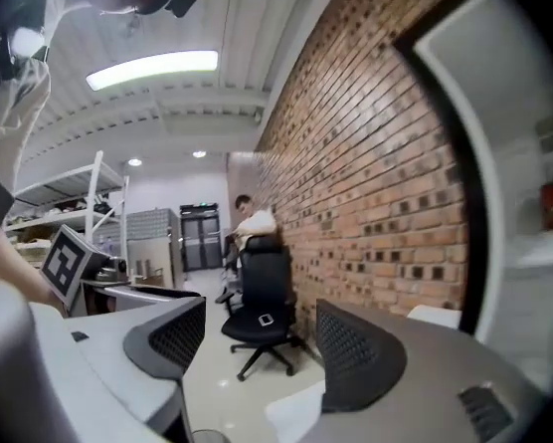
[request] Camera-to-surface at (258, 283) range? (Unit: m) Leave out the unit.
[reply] 1.37
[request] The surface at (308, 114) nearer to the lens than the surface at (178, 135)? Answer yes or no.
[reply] yes
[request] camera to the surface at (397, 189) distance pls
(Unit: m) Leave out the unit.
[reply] 0.52
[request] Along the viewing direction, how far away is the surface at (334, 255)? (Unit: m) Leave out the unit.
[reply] 0.88
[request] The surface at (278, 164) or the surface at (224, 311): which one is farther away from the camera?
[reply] surface at (224, 311)
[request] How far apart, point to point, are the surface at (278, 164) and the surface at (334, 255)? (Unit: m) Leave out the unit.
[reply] 1.07
